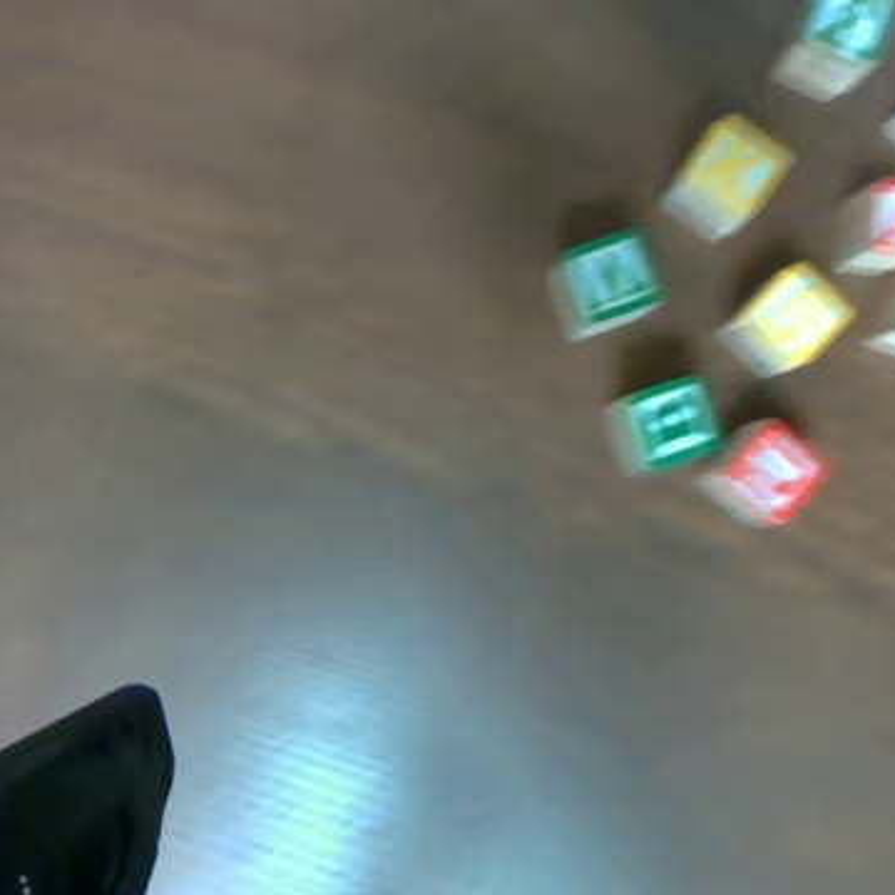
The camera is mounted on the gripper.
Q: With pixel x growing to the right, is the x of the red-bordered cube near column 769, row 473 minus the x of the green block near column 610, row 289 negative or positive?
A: Positive.
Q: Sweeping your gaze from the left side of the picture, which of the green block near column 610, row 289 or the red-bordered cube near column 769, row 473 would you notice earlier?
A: The green block.
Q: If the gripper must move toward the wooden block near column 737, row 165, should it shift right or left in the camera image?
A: Right.
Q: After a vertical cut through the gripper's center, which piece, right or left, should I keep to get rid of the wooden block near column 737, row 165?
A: Left.
